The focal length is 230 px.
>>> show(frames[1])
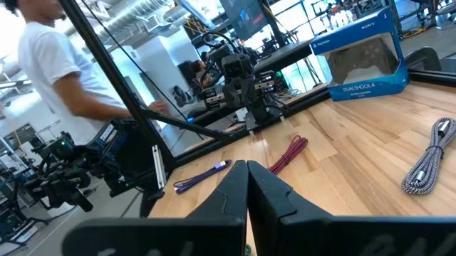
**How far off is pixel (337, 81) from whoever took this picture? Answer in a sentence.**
Along the camera's viewing axis, pixel (337, 81) is 643 millimeters out.

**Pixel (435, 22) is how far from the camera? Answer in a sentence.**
The distance from the camera to pixel (435, 22) is 3176 millimeters.

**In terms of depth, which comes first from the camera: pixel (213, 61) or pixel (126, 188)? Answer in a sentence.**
Out of pixel (213, 61) and pixel (126, 188), closest to the camera is pixel (213, 61).

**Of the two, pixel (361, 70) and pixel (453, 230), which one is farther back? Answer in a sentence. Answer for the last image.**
Of pixel (361, 70) and pixel (453, 230), the one sitting further away is pixel (361, 70).

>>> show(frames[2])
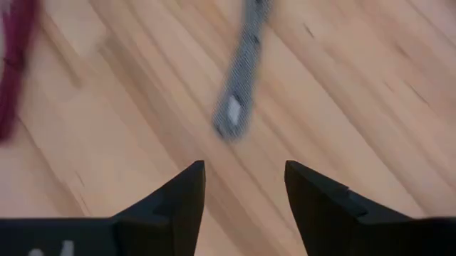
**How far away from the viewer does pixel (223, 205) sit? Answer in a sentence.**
The camera sees pixel (223, 205) at a depth of 211 millimeters.

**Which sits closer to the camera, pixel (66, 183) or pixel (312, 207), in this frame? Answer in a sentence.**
Comparing how far pixel (66, 183) and pixel (312, 207) are from the camera, the nearer is pixel (312, 207).

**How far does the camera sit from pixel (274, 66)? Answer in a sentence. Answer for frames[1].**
The photo places pixel (274, 66) at a depth of 1103 millimeters.

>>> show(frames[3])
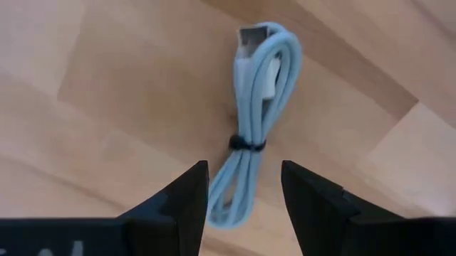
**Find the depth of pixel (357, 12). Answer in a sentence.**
Relative to the camera, pixel (357, 12) sits at a depth of 97 millimeters.

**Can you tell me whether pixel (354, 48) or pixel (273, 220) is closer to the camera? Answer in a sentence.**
In the comparison between pixel (354, 48) and pixel (273, 220), the closer to the camera is pixel (354, 48).

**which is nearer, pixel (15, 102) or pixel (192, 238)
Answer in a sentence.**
Looking at pixel (15, 102) and pixel (192, 238), what sits nearer the lens is pixel (192, 238).

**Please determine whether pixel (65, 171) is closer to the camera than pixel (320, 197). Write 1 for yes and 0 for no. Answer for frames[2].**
0

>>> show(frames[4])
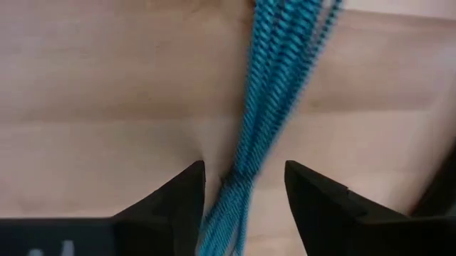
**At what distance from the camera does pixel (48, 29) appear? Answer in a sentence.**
In camera coordinates, pixel (48, 29) has a depth of 68 millimeters.

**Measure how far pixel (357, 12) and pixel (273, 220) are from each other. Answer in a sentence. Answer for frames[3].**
Pixel (357, 12) and pixel (273, 220) sit about 119 millimeters from each other.

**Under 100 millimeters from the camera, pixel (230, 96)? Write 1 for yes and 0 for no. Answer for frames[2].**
0

